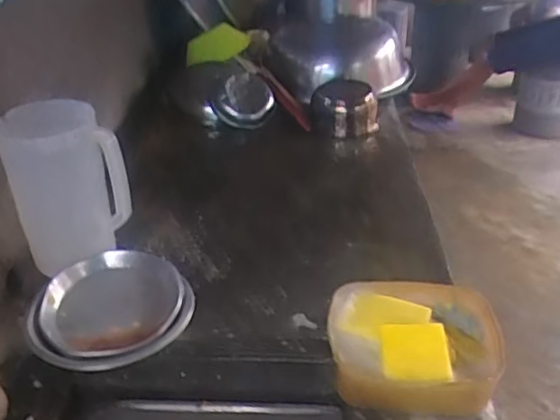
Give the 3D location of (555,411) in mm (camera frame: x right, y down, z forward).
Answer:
(715, 523, 1538)

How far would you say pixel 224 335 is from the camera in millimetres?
814

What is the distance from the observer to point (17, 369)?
75.2cm

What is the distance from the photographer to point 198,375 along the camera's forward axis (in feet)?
2.599

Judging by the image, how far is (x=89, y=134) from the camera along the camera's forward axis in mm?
818

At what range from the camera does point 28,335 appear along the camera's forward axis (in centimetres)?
78.6

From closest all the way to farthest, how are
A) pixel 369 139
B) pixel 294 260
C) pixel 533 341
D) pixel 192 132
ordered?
pixel 294 260, pixel 369 139, pixel 192 132, pixel 533 341

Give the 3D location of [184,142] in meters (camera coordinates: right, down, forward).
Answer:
(-0.228, -0.161, 1.368)

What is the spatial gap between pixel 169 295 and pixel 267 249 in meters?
0.209

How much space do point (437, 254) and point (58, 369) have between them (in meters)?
0.627

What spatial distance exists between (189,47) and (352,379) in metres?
1.280

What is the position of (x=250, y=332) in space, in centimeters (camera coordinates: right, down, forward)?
(-4.2, 17.3, 81.8)

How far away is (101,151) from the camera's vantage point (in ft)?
2.723

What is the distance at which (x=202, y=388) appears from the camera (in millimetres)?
808

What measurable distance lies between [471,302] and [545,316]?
48.87 inches

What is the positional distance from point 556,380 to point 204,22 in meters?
1.519

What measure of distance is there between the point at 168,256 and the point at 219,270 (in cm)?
10.9

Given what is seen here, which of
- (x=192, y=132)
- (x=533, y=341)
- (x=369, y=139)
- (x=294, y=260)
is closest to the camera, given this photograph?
(x=294, y=260)

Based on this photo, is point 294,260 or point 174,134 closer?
point 294,260

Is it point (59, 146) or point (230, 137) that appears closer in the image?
point (59, 146)

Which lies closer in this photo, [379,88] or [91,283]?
[91,283]

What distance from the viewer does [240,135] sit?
1438 millimetres

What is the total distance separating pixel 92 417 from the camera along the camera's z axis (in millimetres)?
807
